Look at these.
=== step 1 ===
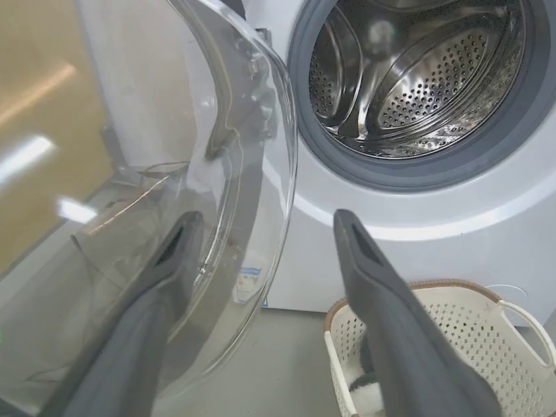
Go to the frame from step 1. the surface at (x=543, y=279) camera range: 54 centimeters
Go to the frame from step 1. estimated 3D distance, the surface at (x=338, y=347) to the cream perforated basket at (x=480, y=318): 24 centimeters
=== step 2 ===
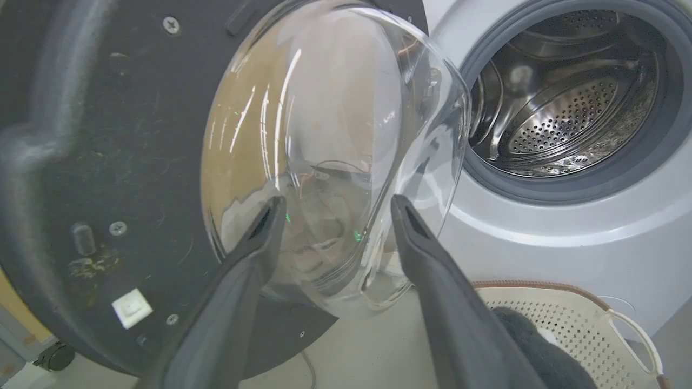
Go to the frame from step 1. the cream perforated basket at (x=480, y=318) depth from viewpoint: 55 centimeters
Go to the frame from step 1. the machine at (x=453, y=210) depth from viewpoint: 50 centimeters
